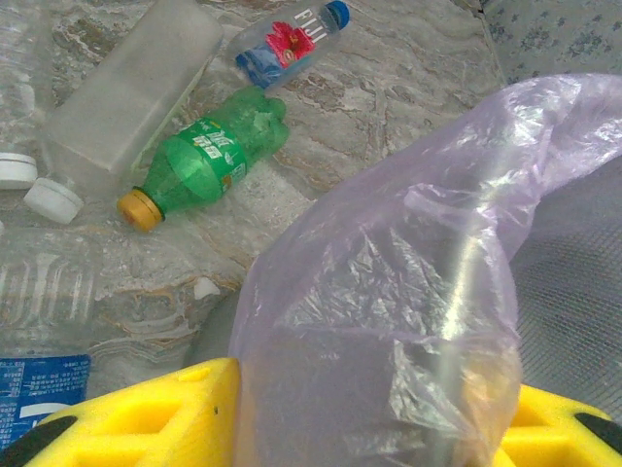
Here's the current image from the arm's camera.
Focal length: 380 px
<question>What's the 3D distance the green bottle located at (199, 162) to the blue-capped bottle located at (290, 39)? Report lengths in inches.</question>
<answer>6.5</answer>
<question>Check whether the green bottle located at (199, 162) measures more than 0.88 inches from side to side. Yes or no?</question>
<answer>Yes</answer>
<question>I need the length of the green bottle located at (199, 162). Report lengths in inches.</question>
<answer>6.3</answer>
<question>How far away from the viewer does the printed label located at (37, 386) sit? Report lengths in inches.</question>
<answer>8.0</answer>
